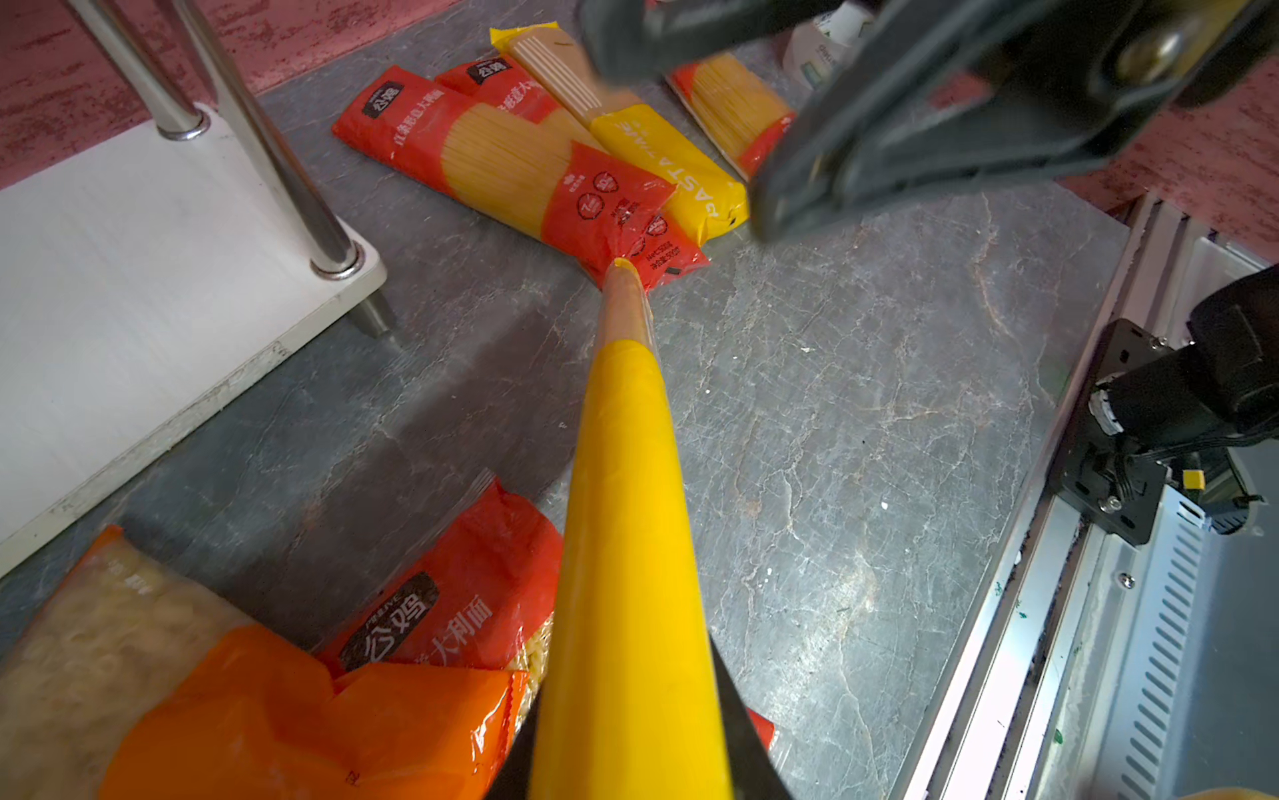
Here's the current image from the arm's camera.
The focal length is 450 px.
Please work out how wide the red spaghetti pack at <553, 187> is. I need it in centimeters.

It measures about 8.4 cm.

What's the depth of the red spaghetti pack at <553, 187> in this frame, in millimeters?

About 349 mm.

